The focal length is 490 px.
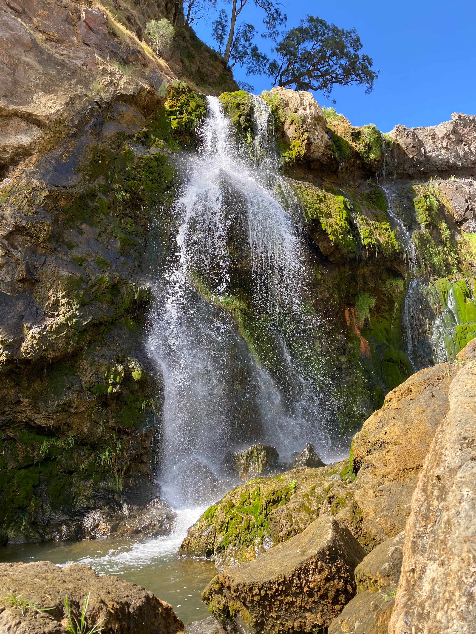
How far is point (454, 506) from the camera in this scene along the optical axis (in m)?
2.05

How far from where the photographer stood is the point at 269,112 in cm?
1614

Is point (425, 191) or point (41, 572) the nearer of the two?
point (41, 572)

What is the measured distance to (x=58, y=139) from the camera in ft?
38.1

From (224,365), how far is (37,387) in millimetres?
3967

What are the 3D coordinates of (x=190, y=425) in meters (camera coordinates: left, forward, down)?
(1.00, 10.20, 2.27)

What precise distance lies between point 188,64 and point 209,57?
233cm

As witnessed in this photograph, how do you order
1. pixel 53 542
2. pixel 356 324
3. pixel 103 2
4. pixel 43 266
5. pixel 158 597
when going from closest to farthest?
pixel 158 597, pixel 53 542, pixel 43 266, pixel 356 324, pixel 103 2

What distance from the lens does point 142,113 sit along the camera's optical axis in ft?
46.2

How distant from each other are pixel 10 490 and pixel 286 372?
6731 mm

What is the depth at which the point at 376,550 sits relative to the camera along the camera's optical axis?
3176 mm

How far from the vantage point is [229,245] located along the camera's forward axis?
13.0 m

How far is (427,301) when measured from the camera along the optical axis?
53.0 ft

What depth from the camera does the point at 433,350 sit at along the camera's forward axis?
1552 cm

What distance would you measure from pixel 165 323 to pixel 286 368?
3387mm

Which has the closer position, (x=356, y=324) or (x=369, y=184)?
(x=356, y=324)

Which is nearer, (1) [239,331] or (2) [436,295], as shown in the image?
(1) [239,331]

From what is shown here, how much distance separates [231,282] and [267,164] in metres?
4.91

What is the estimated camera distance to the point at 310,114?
51.9ft

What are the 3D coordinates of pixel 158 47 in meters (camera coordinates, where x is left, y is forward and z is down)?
(3.51, 21.36, -11.88)

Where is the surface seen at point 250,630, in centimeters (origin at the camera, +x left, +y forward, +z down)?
(-9, 354, 229)

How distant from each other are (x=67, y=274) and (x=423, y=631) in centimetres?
928

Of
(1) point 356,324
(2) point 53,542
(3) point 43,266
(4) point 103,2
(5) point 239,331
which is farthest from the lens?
(4) point 103,2
